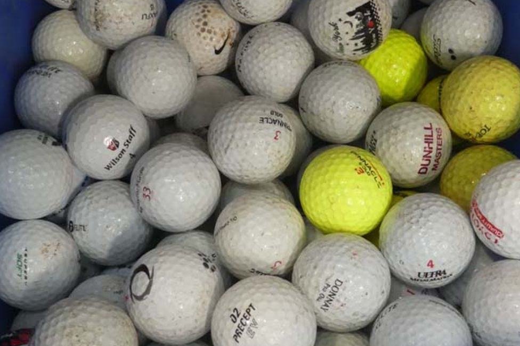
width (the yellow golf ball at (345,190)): 41 millimeters
